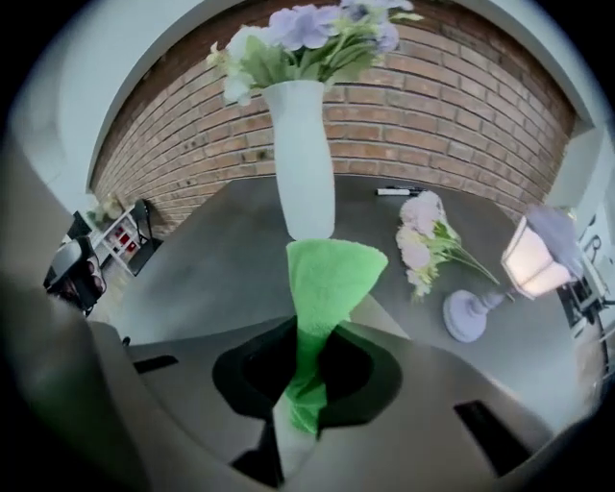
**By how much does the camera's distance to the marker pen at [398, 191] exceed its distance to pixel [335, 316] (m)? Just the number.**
0.280

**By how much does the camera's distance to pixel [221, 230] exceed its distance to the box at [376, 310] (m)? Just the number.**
0.200

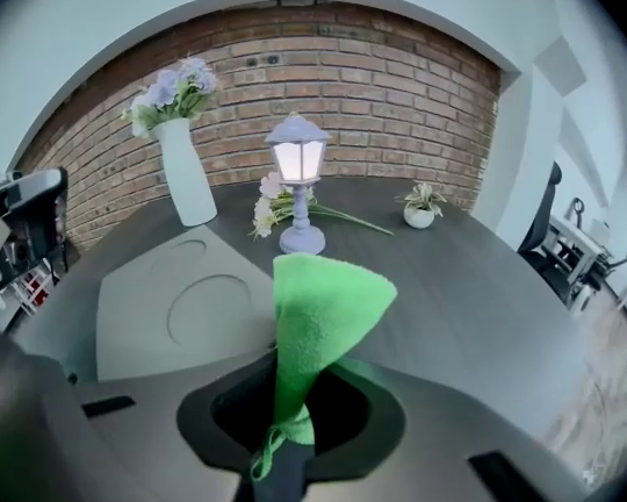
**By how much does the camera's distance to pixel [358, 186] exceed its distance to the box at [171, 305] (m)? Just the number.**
0.452

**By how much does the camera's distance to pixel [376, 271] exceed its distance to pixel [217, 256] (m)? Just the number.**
0.058

